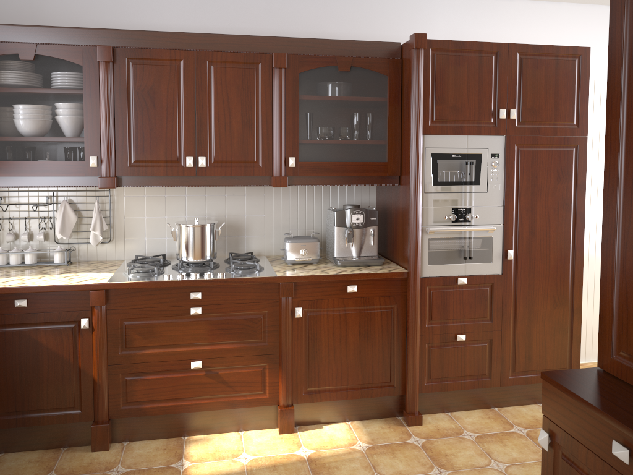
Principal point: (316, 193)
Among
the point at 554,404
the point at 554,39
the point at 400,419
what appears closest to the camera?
the point at 554,404

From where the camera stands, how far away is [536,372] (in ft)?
10.2

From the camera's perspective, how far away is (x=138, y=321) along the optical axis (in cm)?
266

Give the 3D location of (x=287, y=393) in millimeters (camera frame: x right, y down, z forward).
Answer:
(-147, 1021, 2793)

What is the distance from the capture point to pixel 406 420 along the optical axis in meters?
2.89

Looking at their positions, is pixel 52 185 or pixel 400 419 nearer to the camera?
pixel 52 185

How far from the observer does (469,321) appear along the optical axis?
3004 millimetres

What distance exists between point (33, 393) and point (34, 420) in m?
0.13

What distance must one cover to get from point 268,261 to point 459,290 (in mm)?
1075

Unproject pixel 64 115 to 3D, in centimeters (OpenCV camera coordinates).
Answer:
(-122, -38, 265)

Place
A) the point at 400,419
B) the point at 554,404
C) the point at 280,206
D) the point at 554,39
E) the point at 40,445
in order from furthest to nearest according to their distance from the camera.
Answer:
1. the point at 554,39
2. the point at 280,206
3. the point at 400,419
4. the point at 40,445
5. the point at 554,404

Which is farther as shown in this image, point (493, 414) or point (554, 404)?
point (493, 414)

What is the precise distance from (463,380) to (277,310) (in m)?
1.12

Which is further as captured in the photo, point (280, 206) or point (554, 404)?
point (280, 206)

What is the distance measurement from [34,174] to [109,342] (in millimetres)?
889

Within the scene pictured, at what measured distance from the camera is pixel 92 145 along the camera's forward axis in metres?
2.67

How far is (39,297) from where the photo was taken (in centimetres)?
256

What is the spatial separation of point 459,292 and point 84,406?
1.99 m

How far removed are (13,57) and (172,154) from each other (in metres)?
0.86

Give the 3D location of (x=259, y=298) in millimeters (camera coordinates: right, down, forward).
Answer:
(-286, 529, 2761)

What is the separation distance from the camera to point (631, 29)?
4.73ft

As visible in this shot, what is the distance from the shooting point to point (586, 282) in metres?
3.79

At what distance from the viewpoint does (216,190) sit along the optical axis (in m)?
3.26
